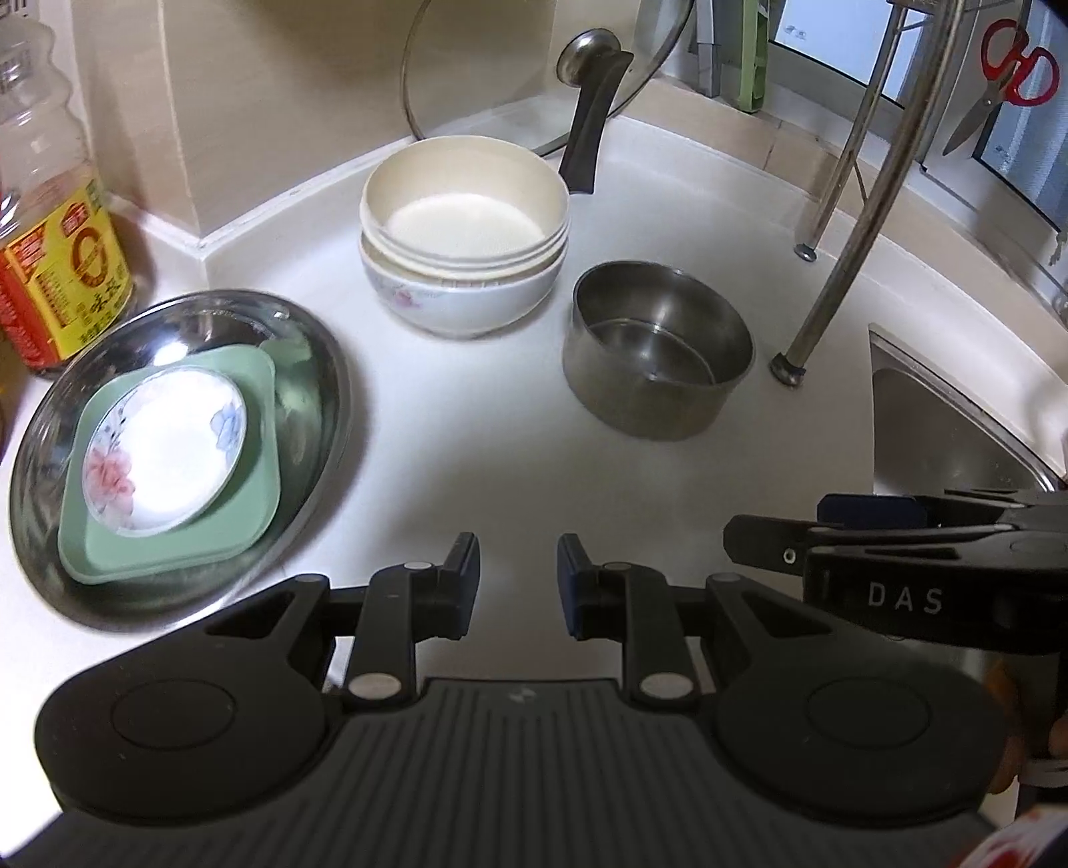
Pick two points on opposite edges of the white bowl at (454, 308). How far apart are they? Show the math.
Actual span ≈ 10.0 cm
Edge pixels: (372, 285), (547, 294)
Span in pixels = √((547 − 372)² + (294 − 285)²) = 175 px
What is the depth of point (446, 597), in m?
0.10
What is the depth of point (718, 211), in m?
0.50
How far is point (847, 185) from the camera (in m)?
0.42
